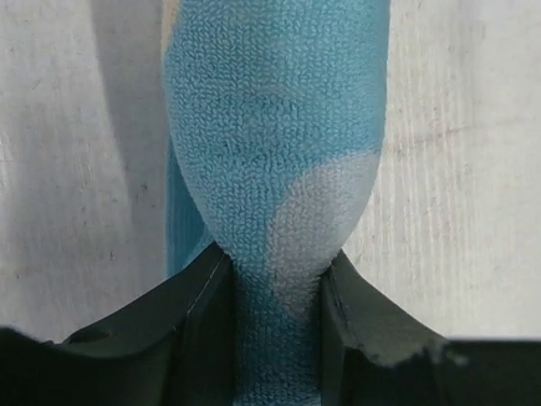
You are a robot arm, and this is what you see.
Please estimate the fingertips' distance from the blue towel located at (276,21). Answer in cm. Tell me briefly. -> Roughly 7.1 centimetres.
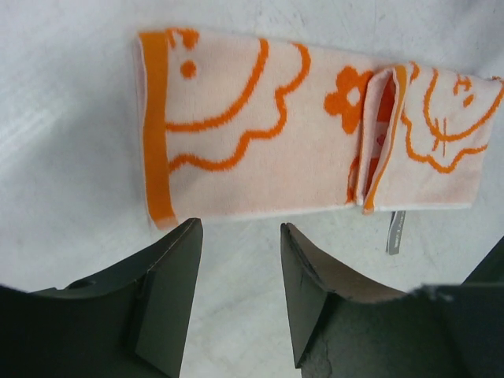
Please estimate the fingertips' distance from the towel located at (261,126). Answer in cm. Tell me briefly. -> Roughly 9.1 centimetres.
